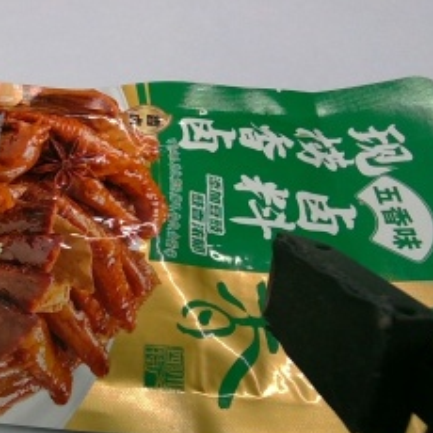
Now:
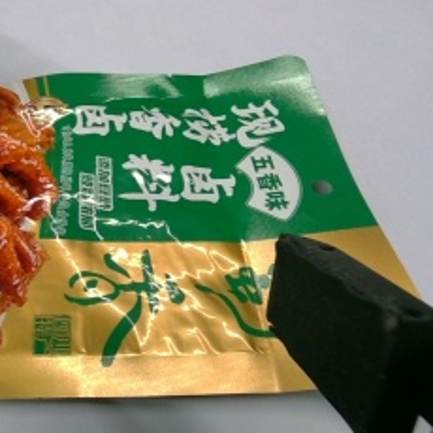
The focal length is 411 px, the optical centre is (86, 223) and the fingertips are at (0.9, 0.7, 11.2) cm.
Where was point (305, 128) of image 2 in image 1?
out of view
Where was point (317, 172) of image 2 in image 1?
out of view
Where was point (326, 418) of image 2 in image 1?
out of view
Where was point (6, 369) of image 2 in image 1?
[115, 401]
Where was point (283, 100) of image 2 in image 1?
[410, 126]
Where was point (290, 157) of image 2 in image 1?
[421, 190]
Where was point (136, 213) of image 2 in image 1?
[251, 240]
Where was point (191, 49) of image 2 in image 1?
[297, 63]
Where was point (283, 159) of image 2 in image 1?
[412, 191]
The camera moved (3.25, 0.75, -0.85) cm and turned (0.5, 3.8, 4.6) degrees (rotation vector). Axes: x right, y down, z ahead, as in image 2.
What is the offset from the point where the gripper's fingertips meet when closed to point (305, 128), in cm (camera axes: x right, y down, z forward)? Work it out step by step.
Same point in image 1: out of view, so can't triangulate
Estimated depth ≈ 18.9 cm
Right of the camera = (x - centre x) * depth / focal length = (305 - 86) * 18.9 / 411 = 10.1 cm
Down from the camera = (y - centre y) * depth / focal length = (128 - 223) * 18.9 / 411 = -4.4 cm
From the fingertips = (right, down, depth) - fingertips = (10.1, -4.4, 18.9) - (0.9, 0.7, 11.2) = (9.2, -5.1, 7.7) cm
If I closed now, would that point be between the fingertips? no
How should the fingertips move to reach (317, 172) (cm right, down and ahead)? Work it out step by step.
Same point in image 1: out of view, so can't triangulate
Estimated depth ≈ 17.7 cm
Right of the camera = (x - centre x) * depth / focal length = (317 - 86) * 17.7 / 411 = 9.9 cm
Down from the camera = (y - centre y) * depth / focal length = (172 - 223) * 17.7 / 411 = -2.2 cm
From the fingertips = (right, down, depth) - fingertips = (9.9, -2.2, 17.7) - (0.9, 0.7, 11.2) = (9.0, -2.9, 6.5) cm
If I closed now, would that point be between the fingertips? no
